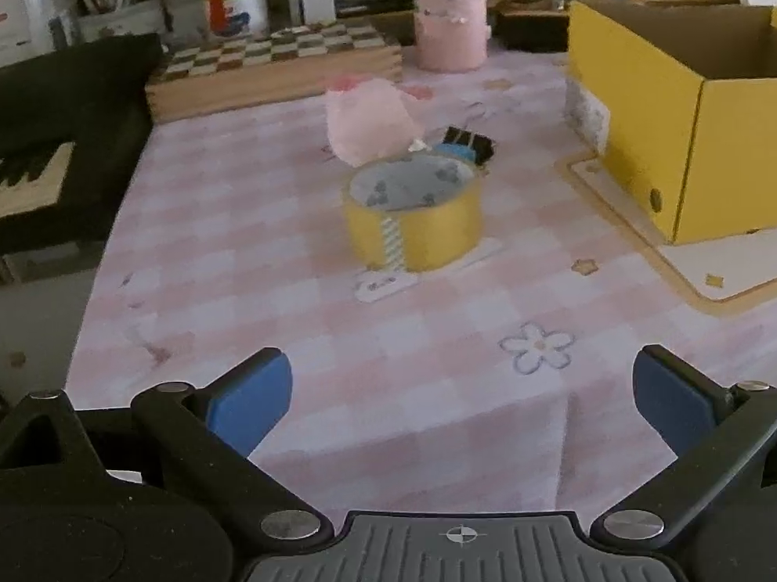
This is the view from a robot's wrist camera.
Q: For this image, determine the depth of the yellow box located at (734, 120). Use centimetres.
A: 33.4
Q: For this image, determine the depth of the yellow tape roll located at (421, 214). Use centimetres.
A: 34.5
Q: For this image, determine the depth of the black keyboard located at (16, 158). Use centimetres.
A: 48.7
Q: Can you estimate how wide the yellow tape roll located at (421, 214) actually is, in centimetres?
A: 8.6
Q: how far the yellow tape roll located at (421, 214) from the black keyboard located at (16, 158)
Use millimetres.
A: 477
